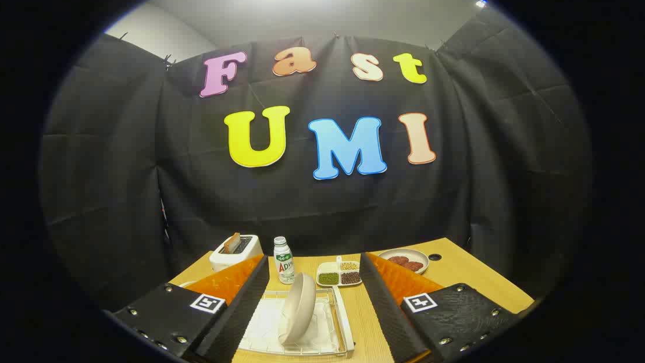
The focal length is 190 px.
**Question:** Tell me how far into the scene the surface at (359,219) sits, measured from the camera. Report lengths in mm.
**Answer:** Somewhere near 881 mm.

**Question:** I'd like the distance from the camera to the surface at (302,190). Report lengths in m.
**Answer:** I'd estimate 0.856 m.

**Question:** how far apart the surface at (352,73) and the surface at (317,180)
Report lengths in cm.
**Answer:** It comes to 69.7 cm.

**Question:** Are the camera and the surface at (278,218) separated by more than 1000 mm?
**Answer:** Nope.

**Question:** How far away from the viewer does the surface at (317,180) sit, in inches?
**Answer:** About 34.0 in from the camera.

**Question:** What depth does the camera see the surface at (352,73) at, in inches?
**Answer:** 34.6 in or so.

